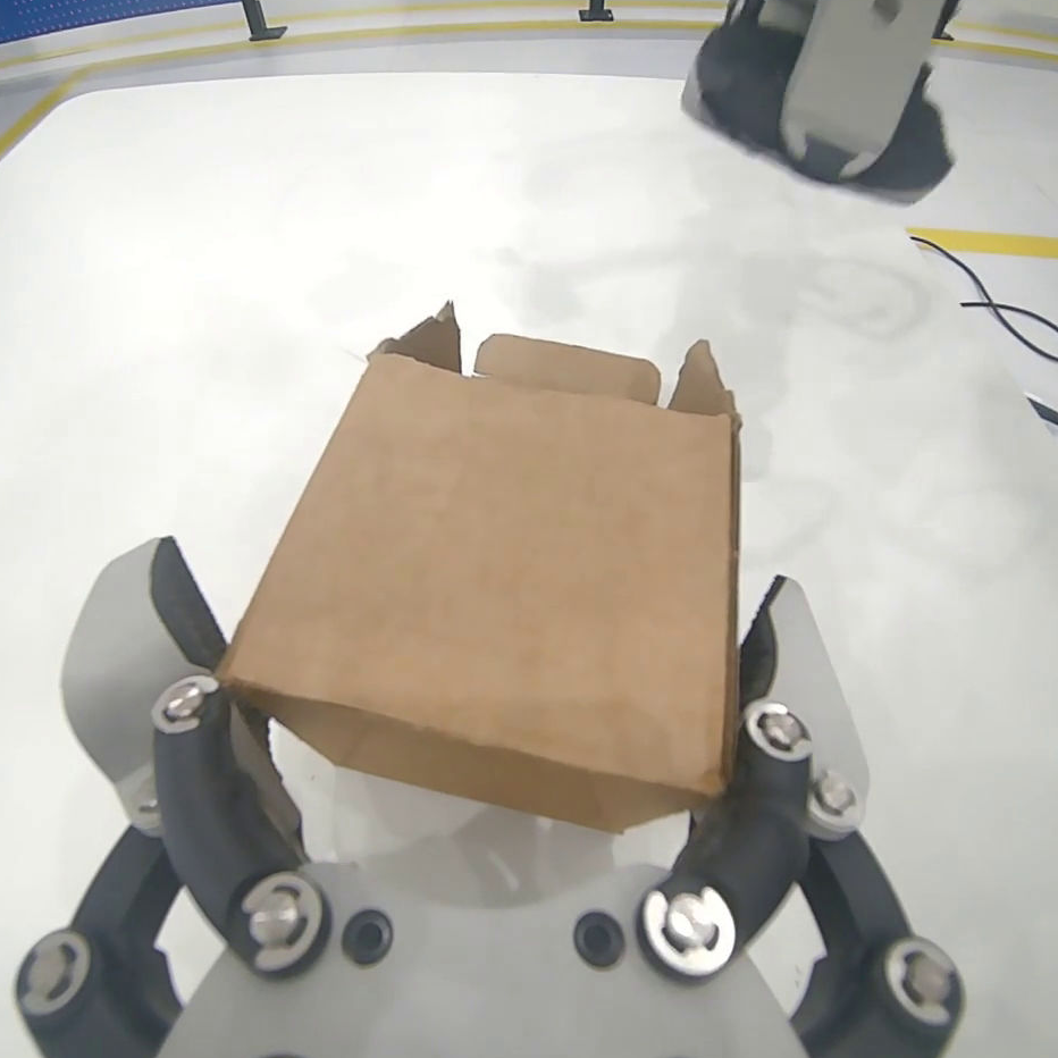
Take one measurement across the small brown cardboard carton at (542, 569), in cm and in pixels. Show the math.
True size: about 8.2 cm
Opposite edges: (284, 531), (736, 598)
Size in the image = sqrt((736 - 284)^2 + (598 - 531)^2) = 457 px
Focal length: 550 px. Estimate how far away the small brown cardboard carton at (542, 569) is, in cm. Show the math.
Distance from the camera = focal length * true size / size in the image = 550 * 8.2 / 457 = 9.9 cm
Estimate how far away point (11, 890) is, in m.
0.135
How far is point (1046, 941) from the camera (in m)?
0.129
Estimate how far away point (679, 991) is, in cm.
5.3
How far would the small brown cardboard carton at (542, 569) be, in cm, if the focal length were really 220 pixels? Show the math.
Distance from the camera = focal length * true size / size in the image = 220 * 8.2 / 457 = 3.9 cm
